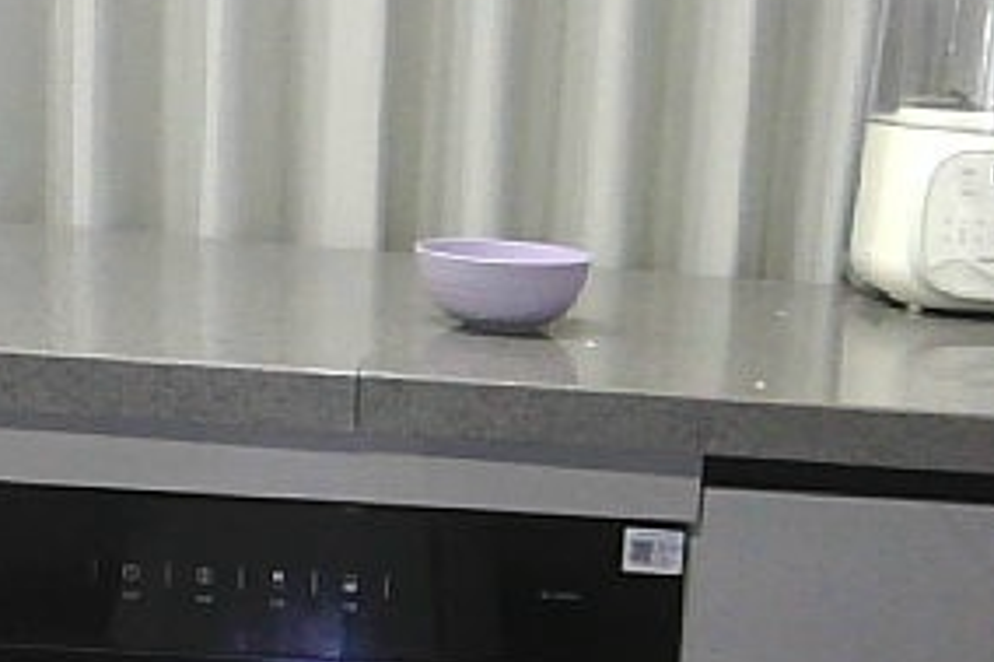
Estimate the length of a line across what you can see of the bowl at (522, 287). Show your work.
Actual size ≈ 11.3 cm
Opposite edges: (428, 287), (582, 287)
Size in pixels = 582 - 428 = 154 px
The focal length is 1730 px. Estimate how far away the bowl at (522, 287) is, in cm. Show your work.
Depth = focal length · actual size / size in pixels = 1730 · 11.3 / 154 = 126.9 cm
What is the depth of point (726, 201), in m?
1.74
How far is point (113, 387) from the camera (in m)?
1.10
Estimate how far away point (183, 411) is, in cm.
110.6
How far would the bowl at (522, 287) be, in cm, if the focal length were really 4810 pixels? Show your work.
Depth = focal length · actual size / size in pixels = 4810 · 11.3 / 154 = 352.9 cm
